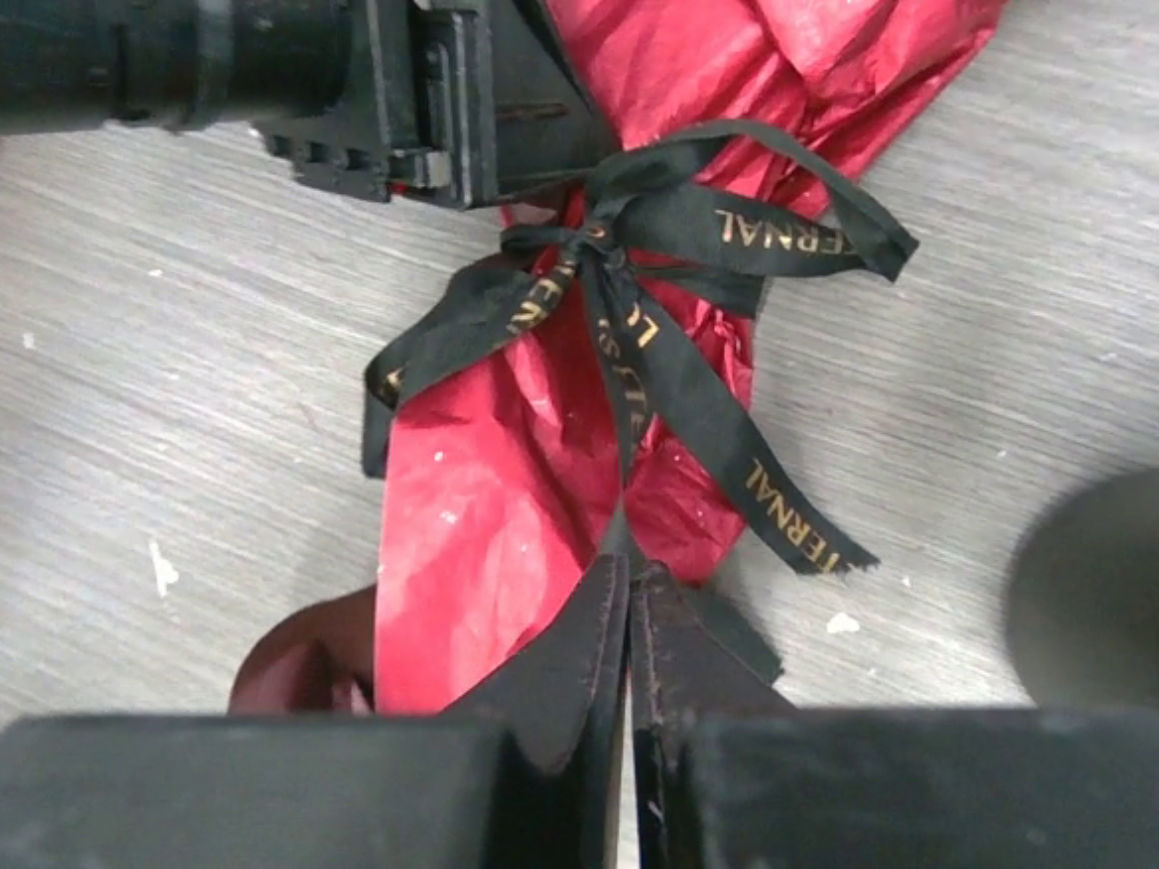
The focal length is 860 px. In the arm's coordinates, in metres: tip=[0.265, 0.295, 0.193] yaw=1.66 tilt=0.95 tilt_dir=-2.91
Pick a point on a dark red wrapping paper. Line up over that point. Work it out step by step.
Dark red wrapping paper: pixel (824, 62)
Going straight down, the gripper lands at: (721, 554)
Gap right in the image ≈ 0.038 m
Gap up in the image ≈ 0.156 m
Image right, in the arm's axes = (cos(yaw), sin(yaw)) = (cos(1.66), sin(1.66)) = (-0.089, 0.996)
Image up, in the arm's axes = (-sin(yaw), cos(yaw)) = (-0.996, -0.089)
Move = gap right × image right + gap up × image up = 0.038 × (-0.089, 0.996) + 0.156 × (-0.996, -0.089) = (-0.159, 0.024) m
Target = tip + move = (0.265, 0.295) + (-0.159, 0.024) = (0.106, 0.319) m
Distance to move = √((-0.159)² + 0.024²) = 0.161 m
Lined up before the move (within 0.02 m)? 0.161 ≥ 0.02, so no
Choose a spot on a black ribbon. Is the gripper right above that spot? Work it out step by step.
Black ribbon: pixel (731, 241)
Going straight down, the gripper lands at: (721, 554)
Gap right in the image ≈ 0.008 m
Gap up in the image ≈ 0.100 m
Image right, in the arm's axes = (cos(yaw), sin(yaw)) = (cos(1.66), sin(1.66)) = (-0.089, 0.996)
Image up, in the arm's axes = (-sin(yaw), cos(yaw)) = (-0.996, -0.089)
Move = gap right × image right + gap up × image up = 0.008 × (-0.089, 0.996) + 0.100 × (-0.996, -0.089) = (-0.100, -0.001) m
Target = tip + move = (0.265, 0.295) + (-0.100, -0.001) = (0.165, 0.294) m
Distance to move = √((-0.100)² + (-0.001)²) = 0.100 m
Lined up (within 0.02 m)? 0.100 ≥ 0.02, so no
